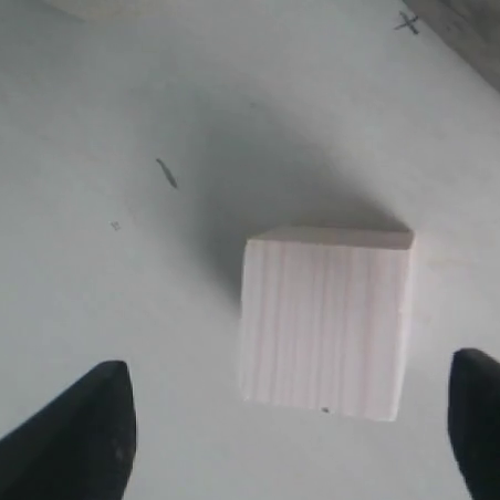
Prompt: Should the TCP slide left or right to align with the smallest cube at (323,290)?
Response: Right

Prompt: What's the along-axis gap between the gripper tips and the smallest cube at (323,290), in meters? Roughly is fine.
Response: 0.04 m

